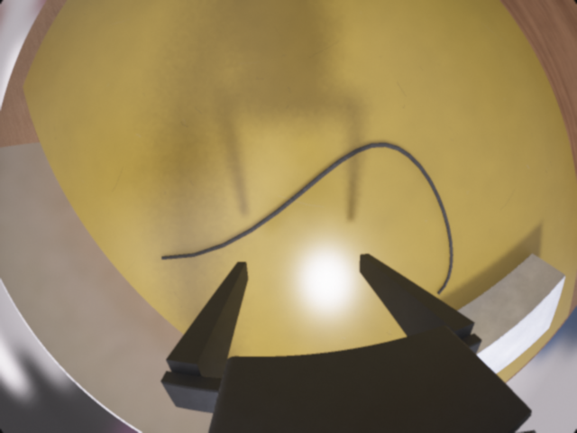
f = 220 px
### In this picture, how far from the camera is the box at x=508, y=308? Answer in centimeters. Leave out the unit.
16

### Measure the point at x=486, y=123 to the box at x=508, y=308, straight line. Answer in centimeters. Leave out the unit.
22

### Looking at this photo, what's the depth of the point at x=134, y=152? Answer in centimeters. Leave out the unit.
19

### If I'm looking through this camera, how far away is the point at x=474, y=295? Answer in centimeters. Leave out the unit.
21

